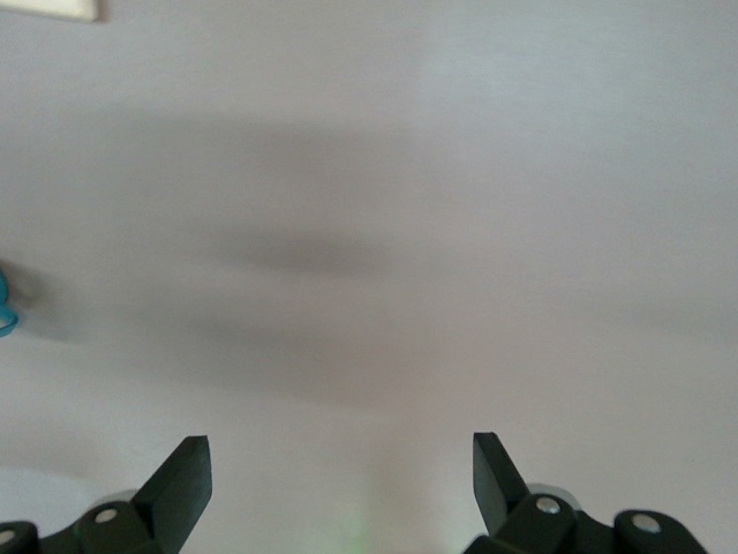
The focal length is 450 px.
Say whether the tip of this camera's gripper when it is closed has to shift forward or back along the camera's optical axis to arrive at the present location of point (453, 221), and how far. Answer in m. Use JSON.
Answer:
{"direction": "forward", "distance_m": 0.249}

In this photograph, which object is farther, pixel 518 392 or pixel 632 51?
pixel 518 392

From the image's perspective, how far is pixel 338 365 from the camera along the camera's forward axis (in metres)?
0.481

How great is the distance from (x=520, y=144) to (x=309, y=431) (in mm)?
378

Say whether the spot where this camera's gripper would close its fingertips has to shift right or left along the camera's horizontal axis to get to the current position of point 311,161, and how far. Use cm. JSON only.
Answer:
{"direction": "left", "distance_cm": 4.3}

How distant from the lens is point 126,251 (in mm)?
452

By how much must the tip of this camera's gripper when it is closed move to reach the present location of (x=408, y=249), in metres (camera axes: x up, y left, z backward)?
(0.087, -0.046, -0.263)

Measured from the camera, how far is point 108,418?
0.536 metres

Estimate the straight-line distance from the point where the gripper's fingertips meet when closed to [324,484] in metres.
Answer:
0.430

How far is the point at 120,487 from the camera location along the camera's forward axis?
576 millimetres

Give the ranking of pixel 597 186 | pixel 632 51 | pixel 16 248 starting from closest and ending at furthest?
pixel 632 51
pixel 597 186
pixel 16 248

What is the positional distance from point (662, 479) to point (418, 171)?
1.458 ft

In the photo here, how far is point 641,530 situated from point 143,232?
46.2 centimetres

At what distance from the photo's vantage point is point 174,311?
473mm

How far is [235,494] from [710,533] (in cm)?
57.5

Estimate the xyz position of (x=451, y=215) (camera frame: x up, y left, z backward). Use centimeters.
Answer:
(5.8, -7.3, -41.1)

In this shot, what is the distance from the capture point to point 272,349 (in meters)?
0.480

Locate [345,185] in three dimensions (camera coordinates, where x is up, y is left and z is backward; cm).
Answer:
(8.6, 2.4, -40.9)

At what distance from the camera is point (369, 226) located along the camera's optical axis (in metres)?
0.422

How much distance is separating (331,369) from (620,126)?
0.357m

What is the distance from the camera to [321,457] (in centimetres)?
53.0

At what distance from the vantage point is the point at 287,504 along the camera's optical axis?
56.4cm

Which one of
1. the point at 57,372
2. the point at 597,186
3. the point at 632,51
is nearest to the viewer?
the point at 632,51

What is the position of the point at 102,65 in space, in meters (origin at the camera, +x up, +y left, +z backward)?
(0.187, 0.237, -0.387)

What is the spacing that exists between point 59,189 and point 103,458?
342mm
